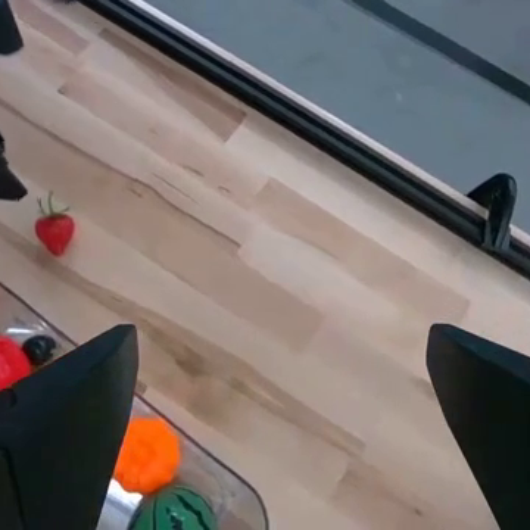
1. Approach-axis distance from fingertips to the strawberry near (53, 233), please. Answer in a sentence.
The strawberry near (53, 233) is 0.283 metres ahead.
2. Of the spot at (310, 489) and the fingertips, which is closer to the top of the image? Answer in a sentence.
The fingertips are closer to the top edge than the spot at (310, 489).
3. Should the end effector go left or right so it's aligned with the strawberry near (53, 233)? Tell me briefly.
Hmm, left.
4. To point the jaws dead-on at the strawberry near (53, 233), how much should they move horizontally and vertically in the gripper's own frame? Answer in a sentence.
The gripper should go 0.174 metres to the left and 0.059 metres down.
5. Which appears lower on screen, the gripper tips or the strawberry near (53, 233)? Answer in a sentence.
The gripper tips are lower in the photo.
